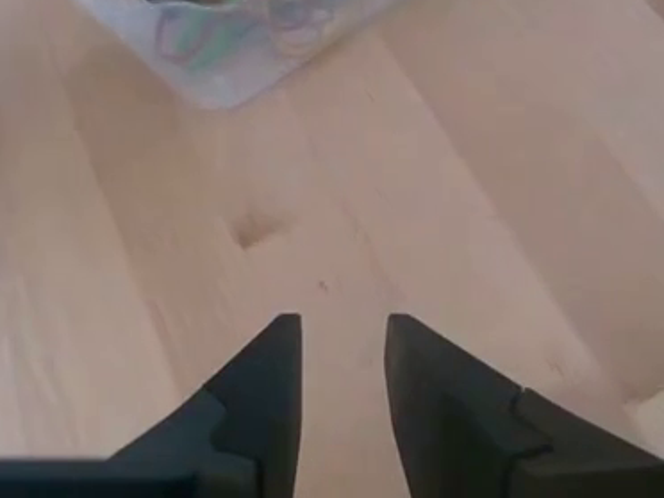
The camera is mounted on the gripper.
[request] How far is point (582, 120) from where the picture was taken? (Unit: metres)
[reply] 0.225 m
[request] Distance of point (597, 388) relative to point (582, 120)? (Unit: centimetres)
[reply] 9.9 cm
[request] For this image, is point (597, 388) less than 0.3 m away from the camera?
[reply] yes
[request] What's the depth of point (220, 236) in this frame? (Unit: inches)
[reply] 9.3 in
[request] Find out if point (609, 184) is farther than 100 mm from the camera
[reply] yes
